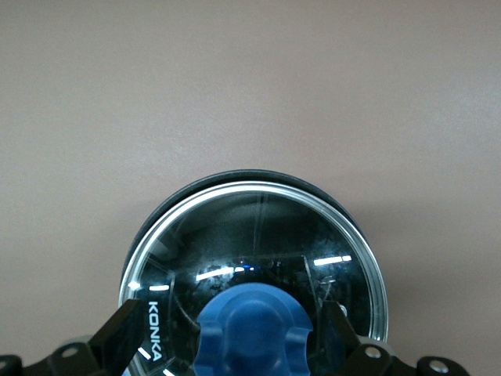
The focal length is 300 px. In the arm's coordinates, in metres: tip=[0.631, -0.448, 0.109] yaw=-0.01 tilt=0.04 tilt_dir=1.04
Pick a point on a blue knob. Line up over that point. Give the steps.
Blue knob: pixel (255, 333)
Going straight down, the gripper lands at: (233, 306)
Error right in the image: about 0.011 m
Error up in the image: about -0.004 m
Image right, in the arm's axes = (cos(yaw), sin(yaw)) = (cos(-0.01), sin(-0.01)) = (1.000, -0.010)
Image up, in the arm's axes = (-sin(yaw), cos(yaw)) = (0.010, 1.000)
Move = error right * image right + error up * image up = 0.011 * (1.000, -0.010) + (-0.004) * (0.010, 1.000) = (0.011, -0.004) m
Goal = tip + move = (0.631, -0.448) + (0.011, -0.004) = (0.642, -0.452) m
Distance to move = sqrt(0.011^2 + (-0.004)^2) = 0.012 m
Lined up before moving (within 0.02 m)? 0.012 < 0.02, so yes
